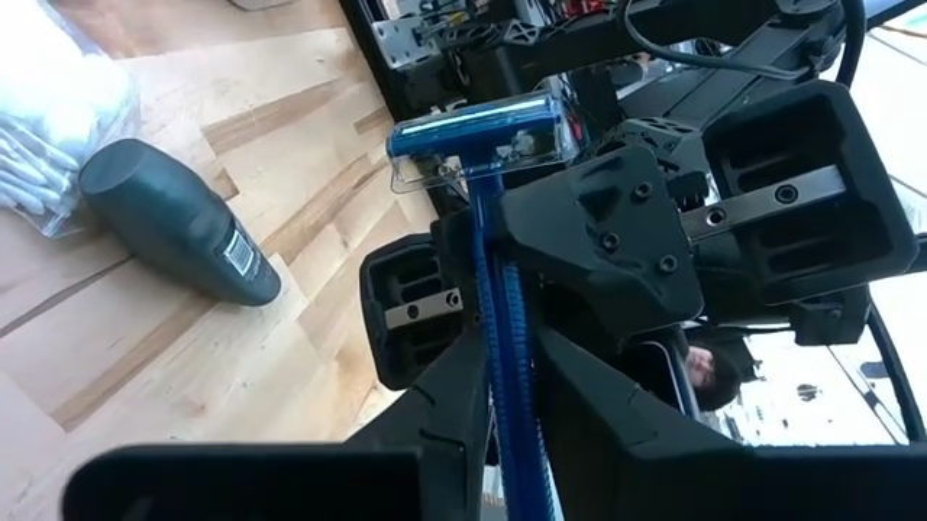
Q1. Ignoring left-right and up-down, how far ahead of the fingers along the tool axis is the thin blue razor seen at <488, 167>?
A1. 0.008 meters.

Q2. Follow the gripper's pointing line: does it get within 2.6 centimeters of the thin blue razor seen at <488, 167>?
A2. No.

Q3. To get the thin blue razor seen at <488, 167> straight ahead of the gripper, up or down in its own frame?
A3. Up.

